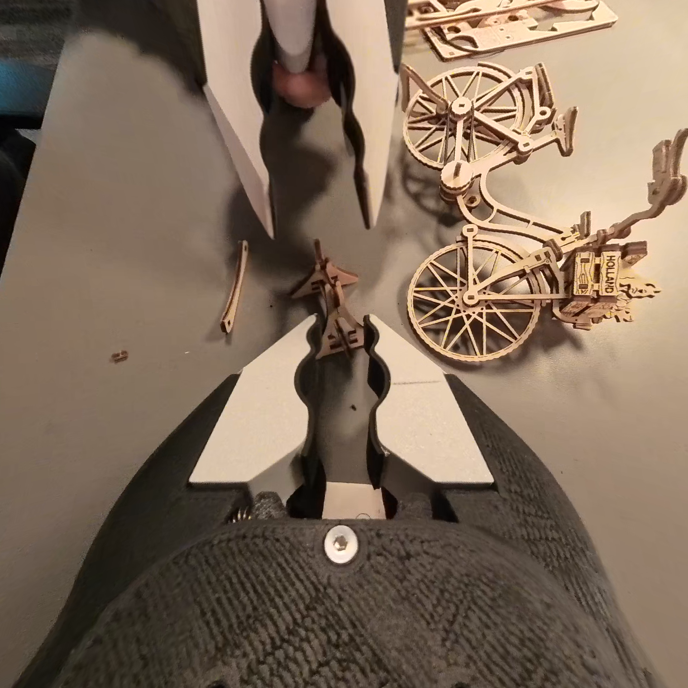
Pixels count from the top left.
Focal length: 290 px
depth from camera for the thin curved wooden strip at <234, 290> 16.2cm.
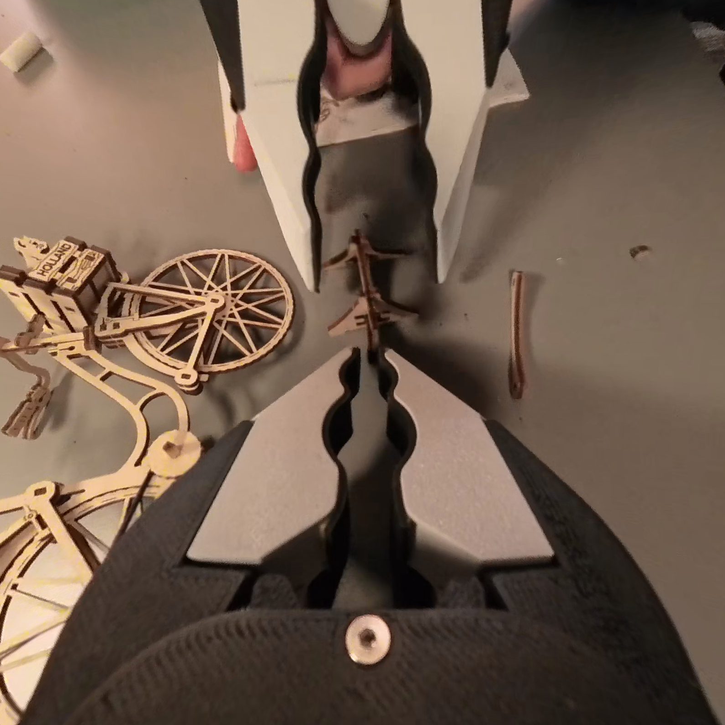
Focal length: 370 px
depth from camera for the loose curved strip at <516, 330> 15.3cm.
